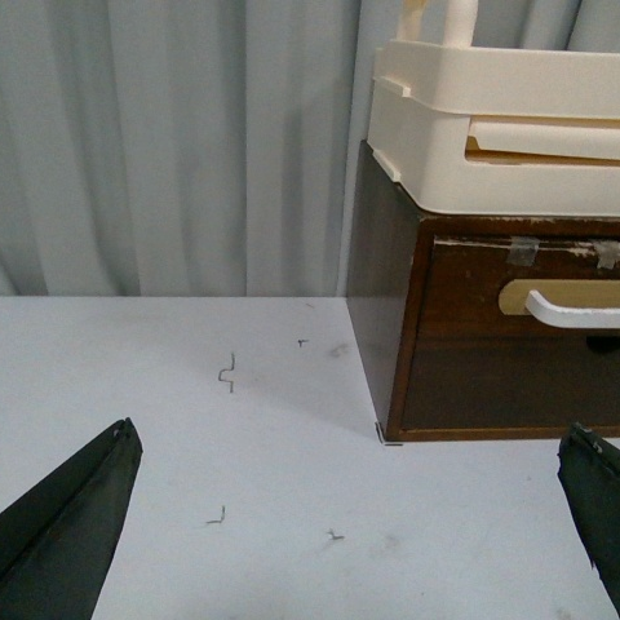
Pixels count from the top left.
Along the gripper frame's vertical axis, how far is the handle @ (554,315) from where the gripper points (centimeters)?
Go 11.1 cm down.
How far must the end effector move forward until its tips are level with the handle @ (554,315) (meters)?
0.237 m along the approach axis.
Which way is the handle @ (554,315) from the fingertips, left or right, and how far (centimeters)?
Roughly 17.8 cm to the right.
